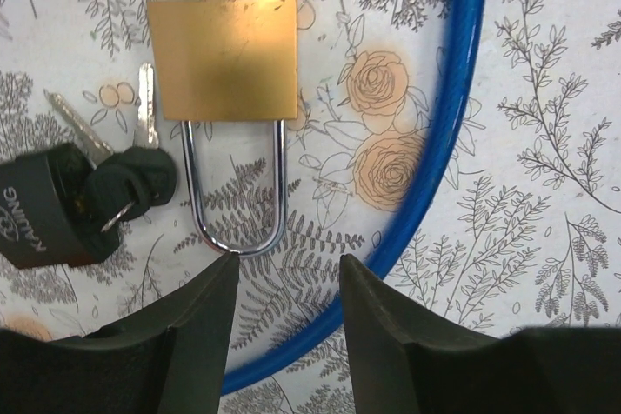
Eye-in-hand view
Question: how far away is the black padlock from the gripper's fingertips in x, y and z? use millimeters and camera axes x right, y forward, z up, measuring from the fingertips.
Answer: [-111, 15, 13]

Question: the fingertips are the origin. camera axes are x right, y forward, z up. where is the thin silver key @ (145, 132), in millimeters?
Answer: [-67, 24, 56]

